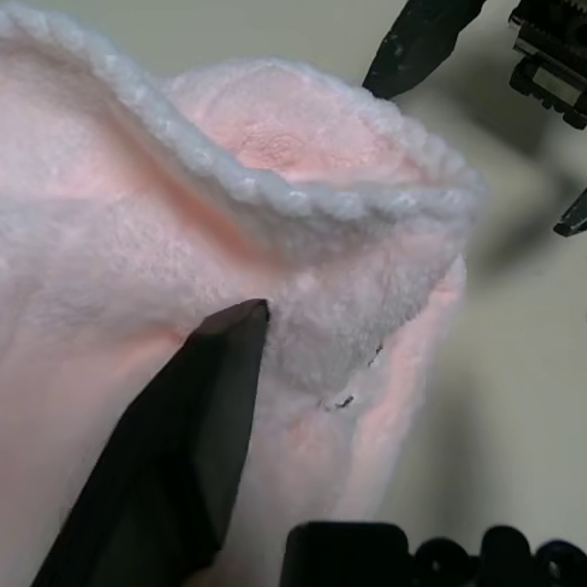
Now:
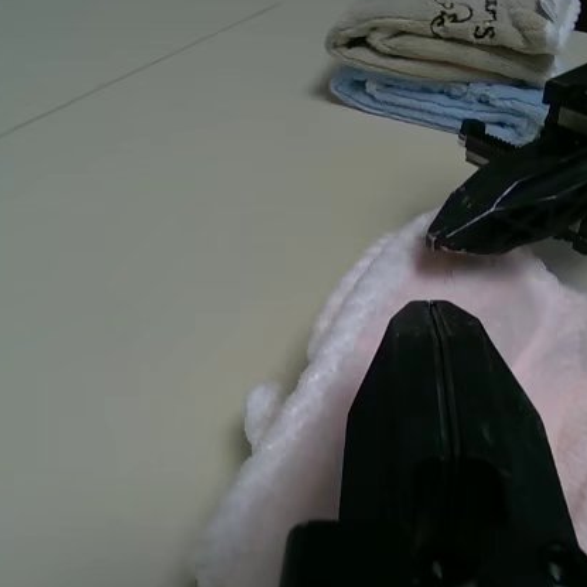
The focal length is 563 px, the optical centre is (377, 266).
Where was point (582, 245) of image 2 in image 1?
moved
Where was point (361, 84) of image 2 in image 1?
out of view
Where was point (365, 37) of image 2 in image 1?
out of view
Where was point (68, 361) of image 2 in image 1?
out of view
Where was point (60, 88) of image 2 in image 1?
out of view
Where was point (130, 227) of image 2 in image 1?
out of view
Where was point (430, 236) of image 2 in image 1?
moved
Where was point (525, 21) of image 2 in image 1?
out of view
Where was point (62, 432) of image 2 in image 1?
out of view
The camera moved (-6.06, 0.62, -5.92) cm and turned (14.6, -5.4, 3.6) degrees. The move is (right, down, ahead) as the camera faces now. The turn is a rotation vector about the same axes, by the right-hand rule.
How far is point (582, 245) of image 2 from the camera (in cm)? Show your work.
Match in image 1: it moved, so can't triangulate
Depth by eye ≈ 24.9 cm
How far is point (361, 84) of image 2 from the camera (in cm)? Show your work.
Match in image 1: out of view, so can't triangulate
Depth by eye ≈ 43.6 cm
